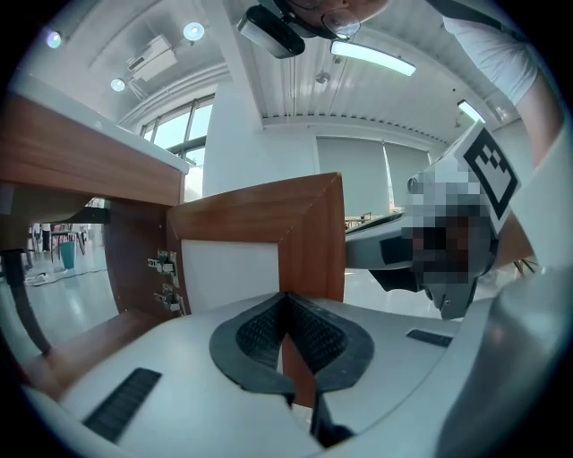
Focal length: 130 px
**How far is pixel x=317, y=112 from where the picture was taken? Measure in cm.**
239.7 centimetres

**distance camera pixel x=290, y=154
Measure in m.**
2.675 metres

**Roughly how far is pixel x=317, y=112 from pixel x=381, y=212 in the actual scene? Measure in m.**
2.737 metres

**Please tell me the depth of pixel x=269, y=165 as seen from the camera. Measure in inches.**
105.3 inches

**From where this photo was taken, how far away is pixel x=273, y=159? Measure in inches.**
105.3 inches

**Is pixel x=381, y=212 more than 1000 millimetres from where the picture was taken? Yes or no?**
yes

